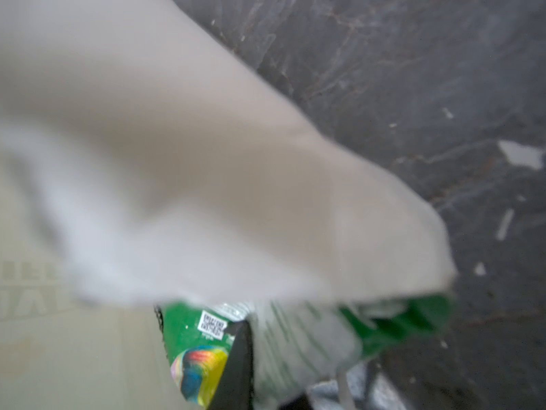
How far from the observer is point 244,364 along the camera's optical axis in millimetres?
69

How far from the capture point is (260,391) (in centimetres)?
6.6

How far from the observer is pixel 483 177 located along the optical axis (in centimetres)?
6.7

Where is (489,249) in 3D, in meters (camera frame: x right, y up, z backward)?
(0.060, -0.012, -0.067)

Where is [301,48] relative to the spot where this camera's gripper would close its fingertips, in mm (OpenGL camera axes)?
(18, 117, -10)

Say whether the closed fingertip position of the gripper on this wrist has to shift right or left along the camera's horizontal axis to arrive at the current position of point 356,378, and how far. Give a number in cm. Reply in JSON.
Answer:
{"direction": "right", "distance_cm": 3.9}

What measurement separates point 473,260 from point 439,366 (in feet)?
0.11

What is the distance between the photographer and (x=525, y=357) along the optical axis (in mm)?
64

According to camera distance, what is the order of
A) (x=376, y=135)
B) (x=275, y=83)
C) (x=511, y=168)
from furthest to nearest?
(x=275, y=83)
(x=376, y=135)
(x=511, y=168)

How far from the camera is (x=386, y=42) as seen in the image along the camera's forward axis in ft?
0.27

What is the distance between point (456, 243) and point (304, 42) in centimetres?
9.4

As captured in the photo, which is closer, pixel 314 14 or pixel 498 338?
pixel 498 338

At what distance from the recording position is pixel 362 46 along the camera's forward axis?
87 millimetres

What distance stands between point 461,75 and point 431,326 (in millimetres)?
72

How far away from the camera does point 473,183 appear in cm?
6.9

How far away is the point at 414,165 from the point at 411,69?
3.0 centimetres

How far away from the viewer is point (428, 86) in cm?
7.5

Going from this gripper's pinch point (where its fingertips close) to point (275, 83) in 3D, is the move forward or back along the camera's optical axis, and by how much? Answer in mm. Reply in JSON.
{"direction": "forward", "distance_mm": 22}

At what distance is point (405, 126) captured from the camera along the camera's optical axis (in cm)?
7.9

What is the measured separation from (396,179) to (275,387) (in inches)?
2.87

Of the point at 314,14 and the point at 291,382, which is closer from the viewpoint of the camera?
the point at 291,382

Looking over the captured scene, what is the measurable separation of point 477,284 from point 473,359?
2.1 centimetres

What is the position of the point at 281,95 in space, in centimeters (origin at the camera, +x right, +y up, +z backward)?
(0.3, 5.1, -11.4)

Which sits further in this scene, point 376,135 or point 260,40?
point 260,40

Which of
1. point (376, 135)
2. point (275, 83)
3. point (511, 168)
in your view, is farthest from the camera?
point (275, 83)

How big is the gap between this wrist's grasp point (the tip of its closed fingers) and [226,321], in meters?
0.01

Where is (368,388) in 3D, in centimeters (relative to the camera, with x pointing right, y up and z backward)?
(3.7, -6.7, -9.1)
